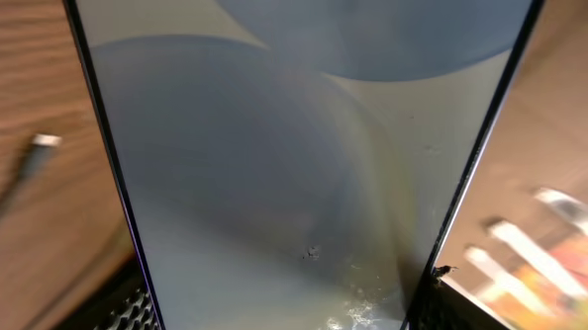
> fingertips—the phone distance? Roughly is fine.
6 centimeters
